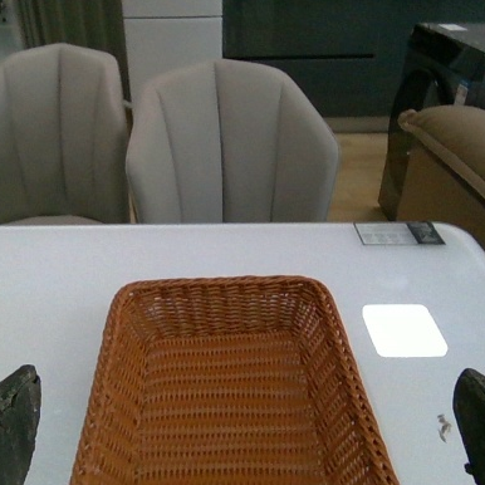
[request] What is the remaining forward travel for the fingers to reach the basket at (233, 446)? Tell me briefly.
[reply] 9.5 in or so.
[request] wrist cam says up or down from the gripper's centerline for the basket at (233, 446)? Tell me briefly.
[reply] Down, in its own frame.
